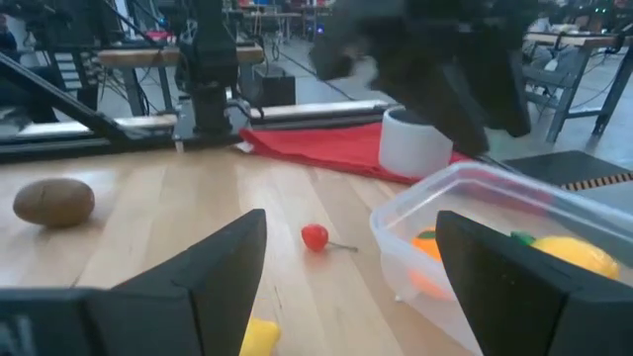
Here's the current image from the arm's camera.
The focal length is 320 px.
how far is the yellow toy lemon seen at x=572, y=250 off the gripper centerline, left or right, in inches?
The lateral move that lines the hand up with the yellow toy lemon seen at x=572, y=250 is 7.4 inches right.
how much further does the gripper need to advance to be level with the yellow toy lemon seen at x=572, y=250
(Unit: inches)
The approach-axis offset between the TCP and the yellow toy lemon seen at x=572, y=250 is 4.5 inches.
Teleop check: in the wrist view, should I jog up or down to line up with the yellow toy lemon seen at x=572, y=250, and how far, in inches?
In end-effector coordinates, the vertical delta from the gripper's pointing axis to the yellow toy lemon seen at x=572, y=250 is 3.4 inches down.
